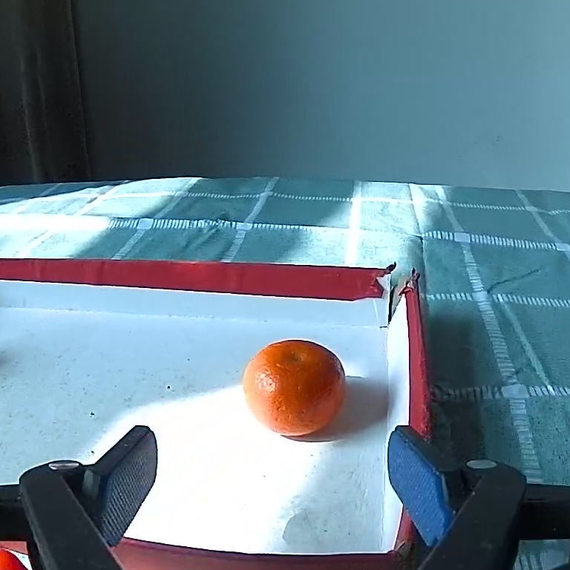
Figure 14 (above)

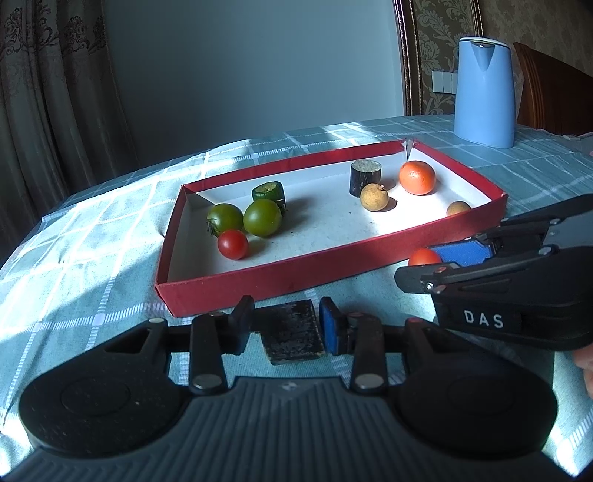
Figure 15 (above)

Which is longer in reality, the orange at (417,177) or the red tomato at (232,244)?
the orange
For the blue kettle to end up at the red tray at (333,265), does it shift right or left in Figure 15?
left
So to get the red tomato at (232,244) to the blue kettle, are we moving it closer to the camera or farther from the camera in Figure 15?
farther
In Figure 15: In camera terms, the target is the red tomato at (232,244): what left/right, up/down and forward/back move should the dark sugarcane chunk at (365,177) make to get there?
5.0 inches left, 2.7 inches down, 2.2 inches back
